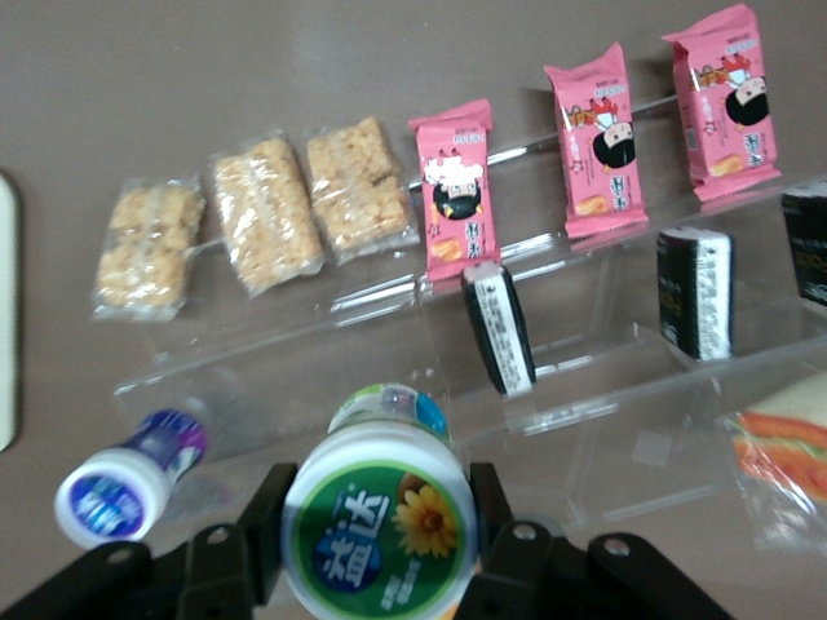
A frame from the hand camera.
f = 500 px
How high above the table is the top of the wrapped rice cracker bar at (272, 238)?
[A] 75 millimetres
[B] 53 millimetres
[B]
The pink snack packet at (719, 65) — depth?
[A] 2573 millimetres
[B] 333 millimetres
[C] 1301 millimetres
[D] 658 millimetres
[B]
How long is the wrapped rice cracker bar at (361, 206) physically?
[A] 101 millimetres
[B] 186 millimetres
[A]
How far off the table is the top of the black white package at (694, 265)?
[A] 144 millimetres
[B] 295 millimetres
[A]
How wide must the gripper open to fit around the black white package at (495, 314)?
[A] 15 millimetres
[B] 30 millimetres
[B]
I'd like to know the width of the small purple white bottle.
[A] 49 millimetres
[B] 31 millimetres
[A]
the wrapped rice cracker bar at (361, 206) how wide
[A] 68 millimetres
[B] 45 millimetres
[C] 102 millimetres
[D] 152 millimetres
[A]
